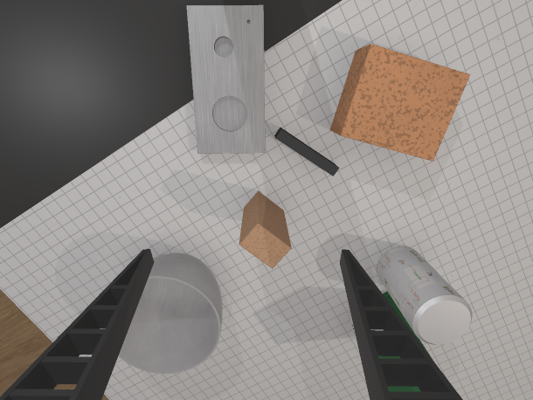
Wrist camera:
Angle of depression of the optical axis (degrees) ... 71°
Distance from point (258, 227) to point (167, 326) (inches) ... 10.0 inches
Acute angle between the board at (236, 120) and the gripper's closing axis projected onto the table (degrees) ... 90°
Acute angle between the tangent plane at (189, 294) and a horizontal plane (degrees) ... 0°
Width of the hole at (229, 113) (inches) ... 1.6 inches
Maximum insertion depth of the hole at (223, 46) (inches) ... 0.3 inches
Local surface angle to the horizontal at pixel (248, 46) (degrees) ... 0°
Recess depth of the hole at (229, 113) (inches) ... 0.2 inches
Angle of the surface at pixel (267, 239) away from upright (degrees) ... 90°
